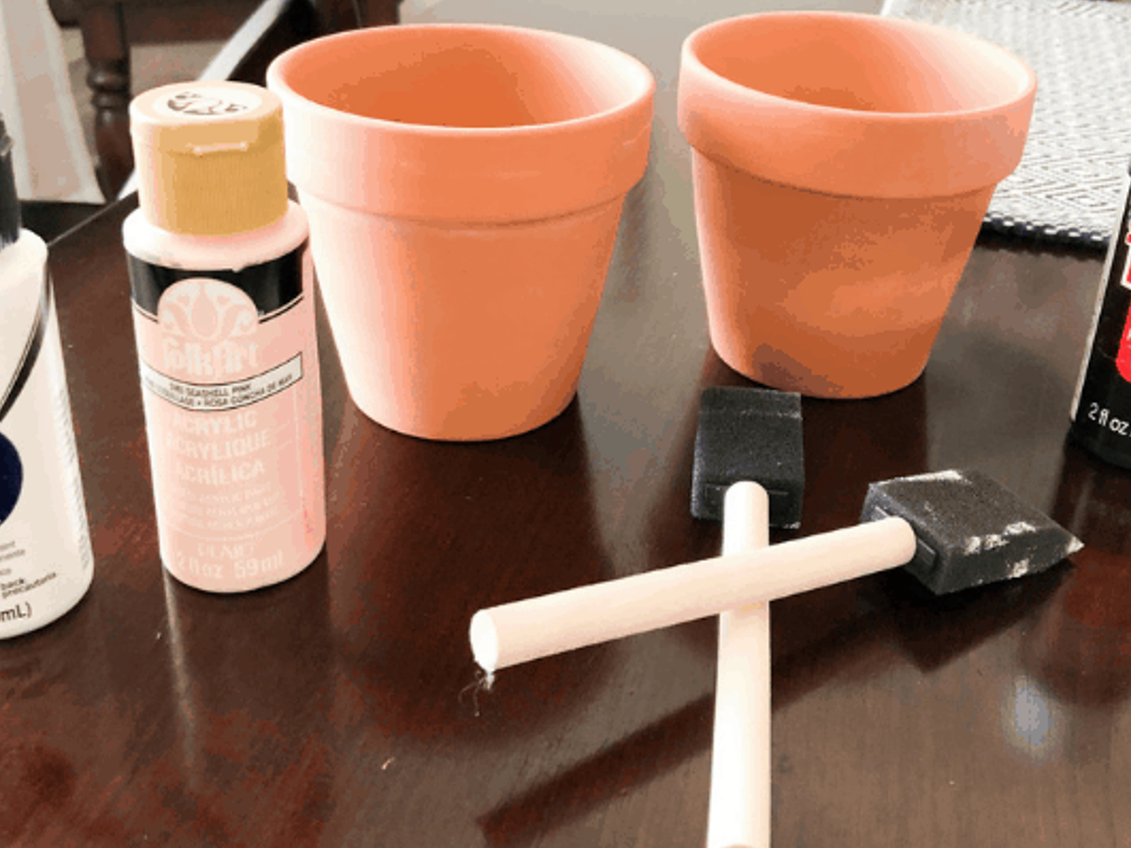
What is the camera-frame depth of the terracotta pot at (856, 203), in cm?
45.4
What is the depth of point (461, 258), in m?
0.41
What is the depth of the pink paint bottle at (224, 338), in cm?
32.8
